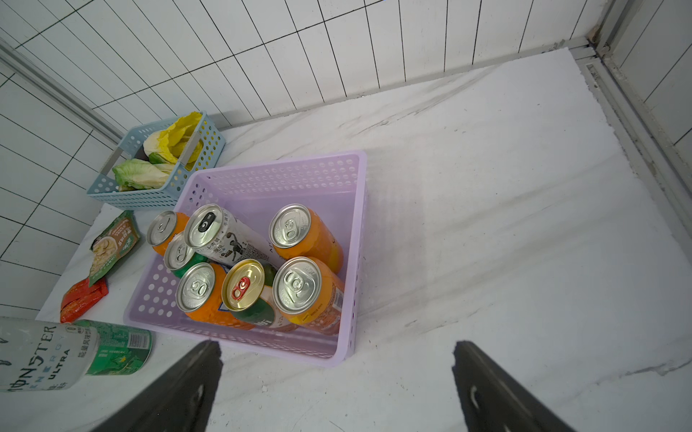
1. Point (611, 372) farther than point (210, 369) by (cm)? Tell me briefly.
Something like 13.9 cm.
